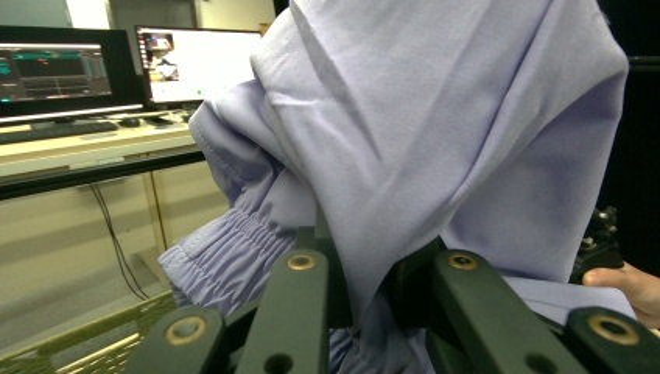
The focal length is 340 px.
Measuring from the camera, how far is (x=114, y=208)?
1286 mm

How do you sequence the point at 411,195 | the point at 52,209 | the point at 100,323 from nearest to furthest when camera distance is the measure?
the point at 411,195 → the point at 100,323 → the point at 52,209

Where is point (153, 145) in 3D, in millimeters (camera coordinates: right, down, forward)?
(-663, -156, 1261)

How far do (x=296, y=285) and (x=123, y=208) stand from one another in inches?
58.35

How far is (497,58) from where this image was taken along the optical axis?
3.10 inches

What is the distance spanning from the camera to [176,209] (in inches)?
59.45

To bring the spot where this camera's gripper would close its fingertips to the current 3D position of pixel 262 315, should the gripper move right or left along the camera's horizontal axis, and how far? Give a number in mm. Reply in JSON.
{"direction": "left", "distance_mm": 21}

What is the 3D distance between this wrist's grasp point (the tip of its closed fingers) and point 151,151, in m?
1.348

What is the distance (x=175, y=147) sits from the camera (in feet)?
4.281

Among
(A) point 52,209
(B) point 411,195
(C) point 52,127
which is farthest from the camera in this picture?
(C) point 52,127

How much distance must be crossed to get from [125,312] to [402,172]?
419 mm

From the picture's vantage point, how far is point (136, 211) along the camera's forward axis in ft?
4.441

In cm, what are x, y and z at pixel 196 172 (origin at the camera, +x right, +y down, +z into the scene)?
(-60.4, -6.9, 153.1)

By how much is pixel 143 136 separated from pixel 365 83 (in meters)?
1.398

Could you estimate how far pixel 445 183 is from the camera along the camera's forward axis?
7.7 centimetres

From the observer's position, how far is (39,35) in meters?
1.330

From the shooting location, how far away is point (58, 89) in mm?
1402

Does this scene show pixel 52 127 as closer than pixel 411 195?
No

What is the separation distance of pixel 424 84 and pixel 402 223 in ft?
0.112

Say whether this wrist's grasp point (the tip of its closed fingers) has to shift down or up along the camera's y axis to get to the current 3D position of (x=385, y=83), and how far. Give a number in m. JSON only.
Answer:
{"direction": "up", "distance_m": 0.034}

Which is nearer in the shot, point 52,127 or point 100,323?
point 100,323

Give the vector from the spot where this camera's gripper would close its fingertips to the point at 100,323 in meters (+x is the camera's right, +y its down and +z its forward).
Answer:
(-0.264, 0.143, 0.257)

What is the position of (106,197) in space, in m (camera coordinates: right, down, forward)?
(-0.834, 0.036, 1.252)

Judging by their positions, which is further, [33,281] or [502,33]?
[33,281]

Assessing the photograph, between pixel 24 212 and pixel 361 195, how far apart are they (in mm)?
1432

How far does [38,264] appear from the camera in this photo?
1.171 m

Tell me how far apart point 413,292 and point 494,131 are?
0.042 m
